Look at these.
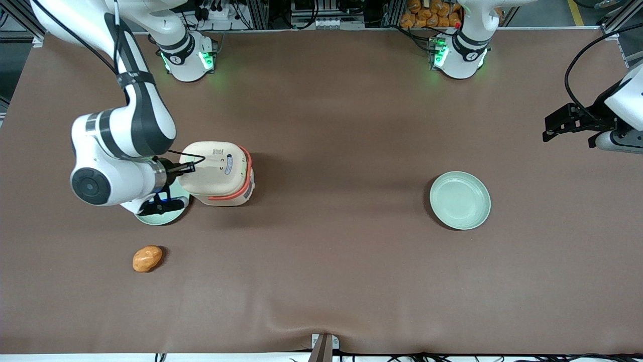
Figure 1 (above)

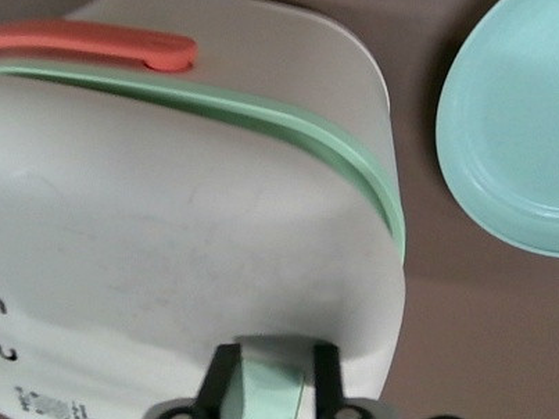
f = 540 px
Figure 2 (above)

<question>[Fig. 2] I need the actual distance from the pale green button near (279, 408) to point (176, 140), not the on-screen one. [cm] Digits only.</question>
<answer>10.0</answer>
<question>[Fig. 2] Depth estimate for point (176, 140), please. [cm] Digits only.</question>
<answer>15.8</answer>
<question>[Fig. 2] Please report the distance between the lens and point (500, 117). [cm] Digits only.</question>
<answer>30.8</answer>
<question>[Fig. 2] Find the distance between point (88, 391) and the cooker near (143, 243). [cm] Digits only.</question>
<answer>8.2</answer>
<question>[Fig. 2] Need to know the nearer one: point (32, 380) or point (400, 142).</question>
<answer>point (32, 380)</answer>
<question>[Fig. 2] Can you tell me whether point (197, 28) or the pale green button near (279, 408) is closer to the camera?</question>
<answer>pale green button near (279, 408)</answer>
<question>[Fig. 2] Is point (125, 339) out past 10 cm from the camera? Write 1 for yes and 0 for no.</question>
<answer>1</answer>
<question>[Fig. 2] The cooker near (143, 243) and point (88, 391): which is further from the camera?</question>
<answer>point (88, 391)</answer>
